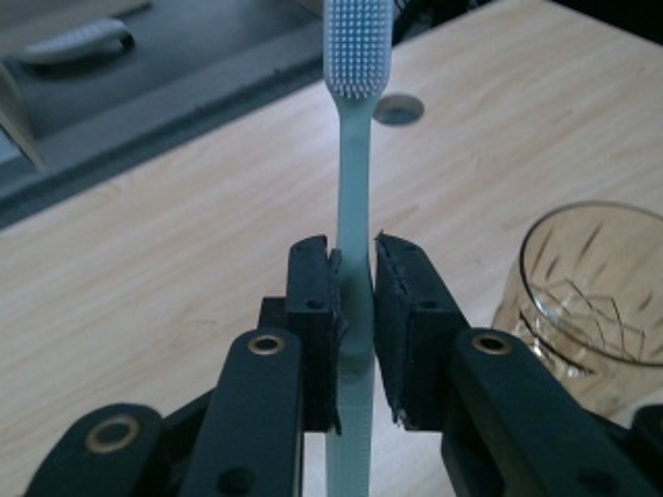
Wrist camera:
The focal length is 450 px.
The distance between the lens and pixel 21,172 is 1.3 metres.
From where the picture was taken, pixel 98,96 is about 1.5 metres away.
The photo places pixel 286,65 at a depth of 1.5 metres.
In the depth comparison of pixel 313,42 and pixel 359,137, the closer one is pixel 359,137.
